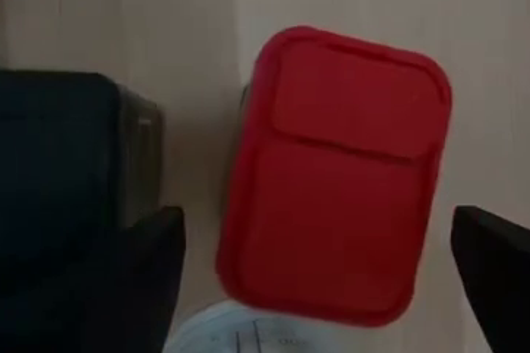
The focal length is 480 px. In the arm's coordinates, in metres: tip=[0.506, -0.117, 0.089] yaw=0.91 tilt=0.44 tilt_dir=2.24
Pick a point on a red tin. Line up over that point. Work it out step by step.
Red tin: at (334, 175)
Where the gripper would land: (320, 226)
Gap right in the image: about 0.003 m
Gap up in the image: about 0.012 m
Image right, in the arm's axes = (cos(yaw), sin(yaw)) = (cos(0.91), sin(0.91)) = (0.614, 0.790)
Image up, in the arm's axes = (-sin(yaw), cos(yaw)) = (-0.790, 0.614)
Move = gap right * image right + gap up * image up = 0.003 * (0.614, 0.790) + 0.012 * (-0.790, 0.614) = (-0.008, 0.010) m
New position = tip + move = (0.506, -0.117) + (-0.008, 0.010) = (0.498, -0.107) m
Distance to move = sqrt((-0.008)^2 + 0.010^2) = 0.013 m
Lined up before moving (within 0.02 m)? 0.013 < 0.02, so yes
